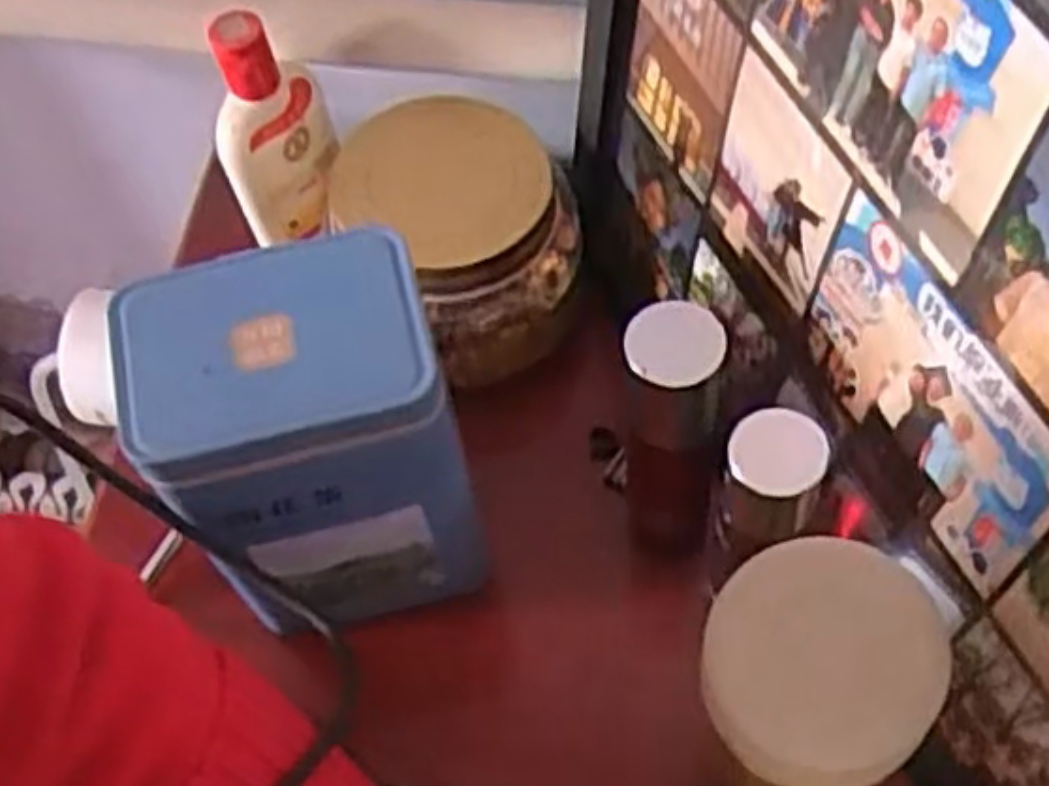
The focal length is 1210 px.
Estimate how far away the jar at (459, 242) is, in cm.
54.9
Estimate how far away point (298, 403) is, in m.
0.421
